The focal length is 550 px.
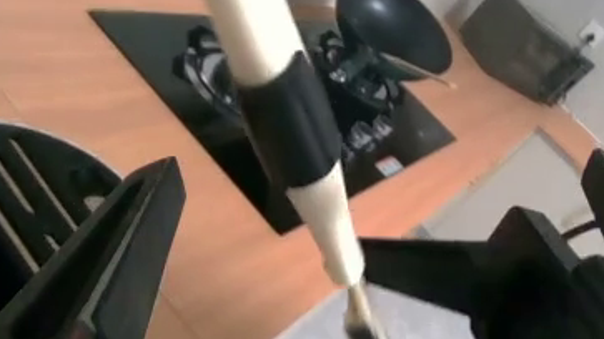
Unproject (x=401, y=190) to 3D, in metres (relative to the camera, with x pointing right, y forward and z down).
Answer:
(0.155, 0.834, 0.032)

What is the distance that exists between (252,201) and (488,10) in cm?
123.1

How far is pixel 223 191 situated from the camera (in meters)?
0.60

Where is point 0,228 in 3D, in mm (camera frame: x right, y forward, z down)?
(-144, 271, 29)

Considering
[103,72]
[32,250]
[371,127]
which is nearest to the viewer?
[32,250]

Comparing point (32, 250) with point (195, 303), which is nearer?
point (32, 250)

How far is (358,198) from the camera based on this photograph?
2.446ft

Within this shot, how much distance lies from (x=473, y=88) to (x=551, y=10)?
20.71 inches

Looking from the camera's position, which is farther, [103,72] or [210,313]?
[103,72]

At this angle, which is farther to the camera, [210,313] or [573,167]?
[573,167]

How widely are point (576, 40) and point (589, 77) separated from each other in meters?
0.12

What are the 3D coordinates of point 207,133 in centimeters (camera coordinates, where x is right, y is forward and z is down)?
(-10.9, 64.9, -4.1)

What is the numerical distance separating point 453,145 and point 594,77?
32.92 inches

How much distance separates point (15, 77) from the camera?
1.818ft

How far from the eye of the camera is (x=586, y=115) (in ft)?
5.34

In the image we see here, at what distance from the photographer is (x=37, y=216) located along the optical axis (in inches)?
11.30

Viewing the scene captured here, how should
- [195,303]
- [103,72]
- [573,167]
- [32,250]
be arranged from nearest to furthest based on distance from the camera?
[32,250] → [195,303] → [103,72] → [573,167]

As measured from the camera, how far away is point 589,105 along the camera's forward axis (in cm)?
162.0

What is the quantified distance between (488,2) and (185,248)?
1.36 m

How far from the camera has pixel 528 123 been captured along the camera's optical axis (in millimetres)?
1410

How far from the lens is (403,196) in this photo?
2.701 ft

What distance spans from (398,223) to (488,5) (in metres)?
1.06

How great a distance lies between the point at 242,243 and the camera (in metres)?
0.58
